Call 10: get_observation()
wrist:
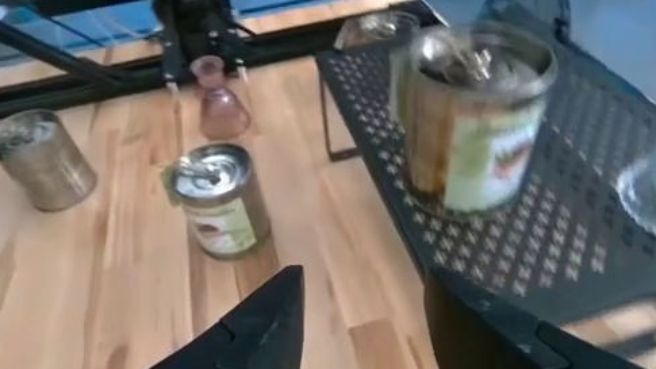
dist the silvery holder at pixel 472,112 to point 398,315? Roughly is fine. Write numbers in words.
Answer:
Twenty-one centimetres
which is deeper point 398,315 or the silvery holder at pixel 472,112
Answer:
Point 398,315
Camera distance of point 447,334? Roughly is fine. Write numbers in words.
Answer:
Nine centimetres
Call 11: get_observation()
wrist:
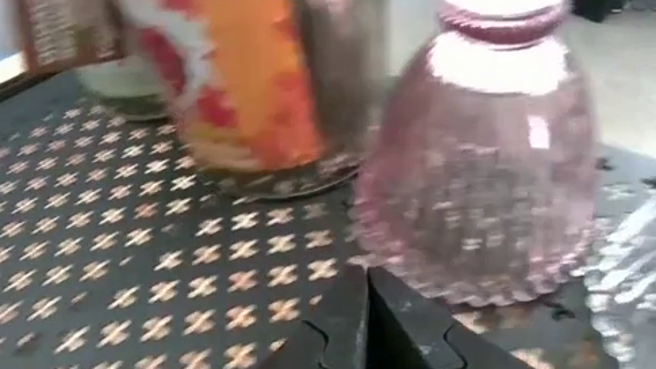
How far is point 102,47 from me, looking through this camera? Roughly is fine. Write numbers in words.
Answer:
Fourteen centimetres
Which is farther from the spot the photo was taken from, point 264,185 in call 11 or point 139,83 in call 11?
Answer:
Point 139,83 in call 11
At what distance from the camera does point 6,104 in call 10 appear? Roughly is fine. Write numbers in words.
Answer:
Sixty-five centimetres
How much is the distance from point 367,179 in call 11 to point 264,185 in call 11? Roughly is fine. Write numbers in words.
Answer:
Three centimetres
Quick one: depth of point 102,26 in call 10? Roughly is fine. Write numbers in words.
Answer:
Ninety-two centimetres
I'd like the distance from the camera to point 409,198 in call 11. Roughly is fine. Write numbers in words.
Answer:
Eleven centimetres
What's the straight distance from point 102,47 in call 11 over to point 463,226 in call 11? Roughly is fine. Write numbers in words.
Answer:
Twelve centimetres
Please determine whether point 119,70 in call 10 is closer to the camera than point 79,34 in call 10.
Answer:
Yes
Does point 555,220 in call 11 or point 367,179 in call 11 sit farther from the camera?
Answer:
Point 367,179 in call 11
